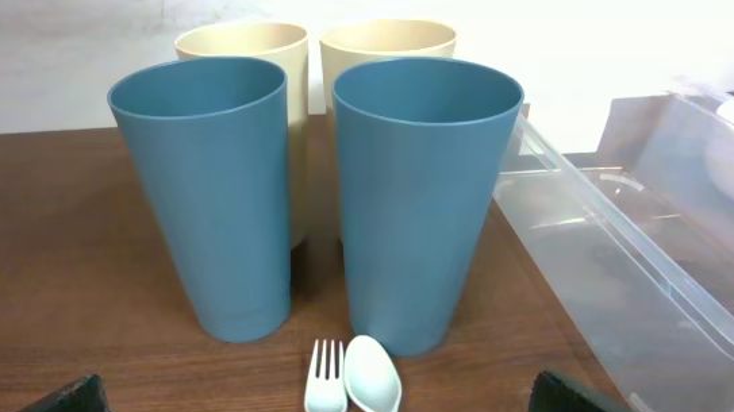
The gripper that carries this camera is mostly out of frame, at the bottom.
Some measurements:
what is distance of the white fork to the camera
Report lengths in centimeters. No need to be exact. About 27 cm from the camera.
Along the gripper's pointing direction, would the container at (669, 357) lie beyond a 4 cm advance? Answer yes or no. yes
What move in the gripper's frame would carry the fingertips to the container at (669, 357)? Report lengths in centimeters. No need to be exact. Move the gripper 17 cm right, 7 cm down and 9 cm forward.
